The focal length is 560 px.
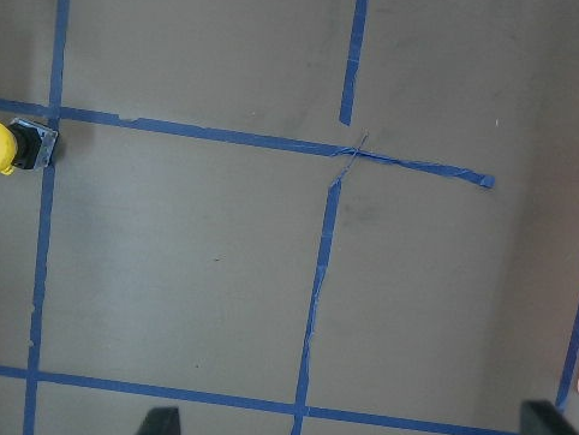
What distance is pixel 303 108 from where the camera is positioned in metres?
0.47

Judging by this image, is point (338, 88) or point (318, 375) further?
point (318, 375)

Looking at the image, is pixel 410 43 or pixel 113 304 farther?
pixel 113 304

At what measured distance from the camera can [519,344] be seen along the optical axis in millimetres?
492

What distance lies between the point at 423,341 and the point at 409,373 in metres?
0.03

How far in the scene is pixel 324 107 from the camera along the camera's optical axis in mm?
466

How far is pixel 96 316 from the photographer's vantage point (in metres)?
0.50

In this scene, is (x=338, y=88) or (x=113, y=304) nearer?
(x=338, y=88)

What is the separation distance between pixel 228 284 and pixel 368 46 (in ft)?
0.77

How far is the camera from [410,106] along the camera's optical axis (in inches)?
18.26

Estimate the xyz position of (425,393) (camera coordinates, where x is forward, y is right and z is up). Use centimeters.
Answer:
(50.1, 12.3, -15.9)

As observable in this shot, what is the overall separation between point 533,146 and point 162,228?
32.4cm

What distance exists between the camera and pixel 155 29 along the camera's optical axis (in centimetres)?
45.9

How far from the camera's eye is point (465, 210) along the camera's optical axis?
47.6 centimetres

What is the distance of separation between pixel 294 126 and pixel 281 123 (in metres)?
0.01

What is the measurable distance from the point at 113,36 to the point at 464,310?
1.242ft

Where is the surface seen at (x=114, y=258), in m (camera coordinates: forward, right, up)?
(0.489, -0.152, -0.036)

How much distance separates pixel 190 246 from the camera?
0.49m

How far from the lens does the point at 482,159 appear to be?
46.9 centimetres

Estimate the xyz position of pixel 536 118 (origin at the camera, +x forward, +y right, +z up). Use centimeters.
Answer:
(46.3, 20.7, 8.3)

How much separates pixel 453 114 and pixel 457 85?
24mm
